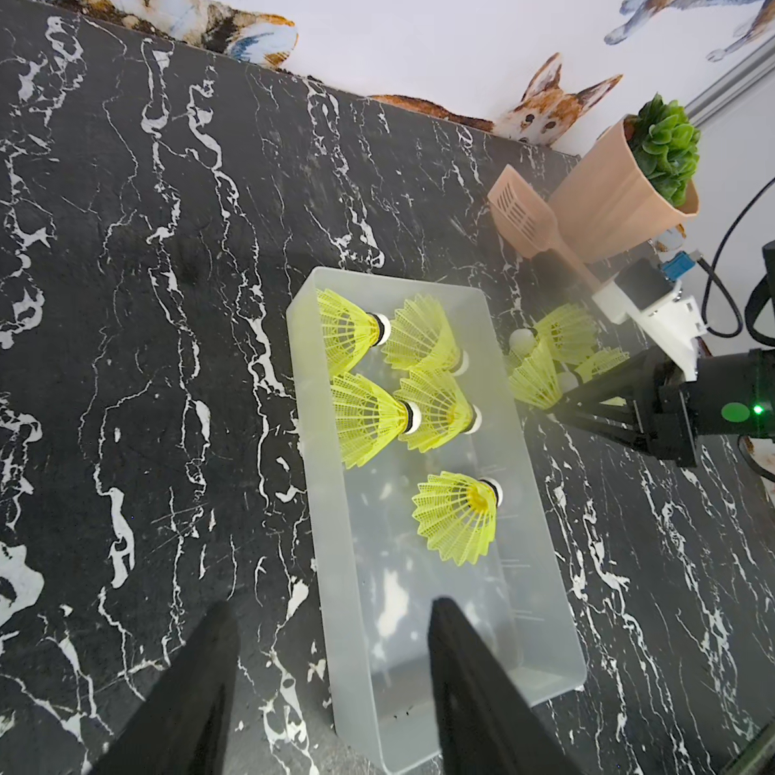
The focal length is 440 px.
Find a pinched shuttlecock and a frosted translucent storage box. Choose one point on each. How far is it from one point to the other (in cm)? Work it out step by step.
Pinched shuttlecock: pixel (457, 502), depth ≈ 33.1 cm
Frosted translucent storage box: pixel (382, 577), depth ≈ 31.8 cm
Difference across the image ≈ 7.5 cm
Depth difference = 33.1 − 31.8 = 1.3 cm
Distance = √(difference across the image² + depth difference²) = √(7.5² + 1.3²) = 7.6 cm
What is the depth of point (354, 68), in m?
0.50
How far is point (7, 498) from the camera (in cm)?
24.0
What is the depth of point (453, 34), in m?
0.50
